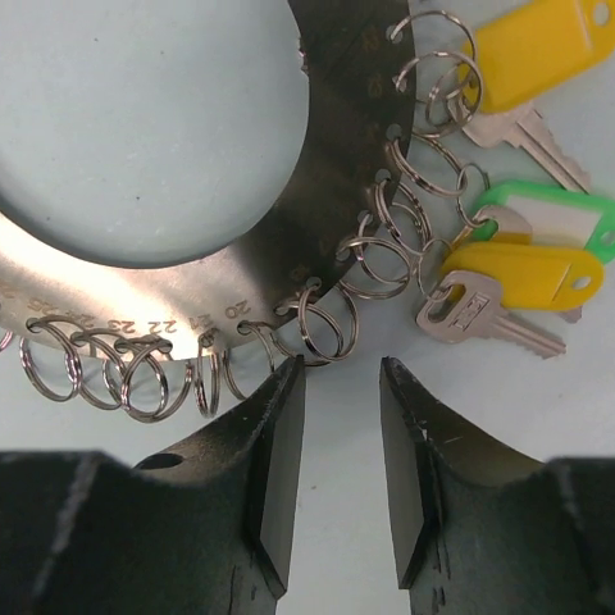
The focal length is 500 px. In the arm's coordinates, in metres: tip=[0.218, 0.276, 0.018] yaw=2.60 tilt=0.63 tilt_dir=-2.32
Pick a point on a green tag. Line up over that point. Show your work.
Green tag: pixel (565, 218)
Where the gripper would land: (338, 360)
Error right in the image ≈ 0.068 m
Error up in the image ≈ 0.042 m
Image right, in the arm's axes = (cos(yaw), sin(yaw)) = (cos(2.60), sin(2.60)) = (-0.857, 0.516)
Image up, in the arm's axes = (-sin(yaw), cos(yaw)) = (-0.516, -0.857)
Move = error right × image right + error up × image up = 0.068 × (-0.857, 0.516) + 0.042 × (-0.516, -0.857) = (-0.080, -0.001) m
New position = tip + move = (0.218, 0.276) + (-0.080, -0.001) = (0.138, 0.275) m
Length of the move = √((-0.080)² + (-0.001)²) = 0.080 m
Lined up before the move (within 0.02 m)? 0.080 ≥ 0.02, so no
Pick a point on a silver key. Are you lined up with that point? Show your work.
Silver key: pixel (477, 314)
Where the gripper would land: (338, 360)
Error right in the image ≈ 0.043 m
Error up in the image ≈ 0.013 m
Image right, in the arm's axes = (cos(yaw), sin(yaw)) = (cos(2.60), sin(2.60)) = (-0.857, 0.516)
Image up, in the arm's axes = (-sin(yaw), cos(yaw)) = (-0.516, -0.857)
Move = error right × image right + error up × image up = 0.043 × (-0.857, 0.516) + 0.013 × (-0.516, -0.857) = (-0.044, 0.011) m
New position = tip + move = (0.218, 0.276) + (-0.044, 0.011) = (0.174, 0.287) m
Length of the move = √((-0.044)² + 0.011²) = 0.045 m
Lined up (within 0.02 m)? 0.045 ≥ 0.02, so no
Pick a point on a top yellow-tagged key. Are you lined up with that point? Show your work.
Top yellow-tagged key: pixel (549, 41)
Where the gripper would land: (338, 360)
Error right in the image ≈ 0.057 m
Error up in the image ≈ 0.089 m
Image right, in the arm's axes = (cos(yaw), sin(yaw)) = (cos(2.60), sin(2.60)) = (-0.857, 0.516)
Image up, in the arm's axes = (-sin(yaw), cos(yaw)) = (-0.516, -0.857)
Move = error right × image right + error up × image up = 0.057 × (-0.857, 0.516) + 0.089 × (-0.516, -0.857) = (-0.095, -0.047) m
New position = tip + move = (0.218, 0.276) + (-0.095, -0.047) = (0.123, 0.229) m
Length of the move = √((-0.095)² + (-0.047)²) = 0.106 m
Lined up (within 0.02 m)? 0.106 ≥ 0.02, so no
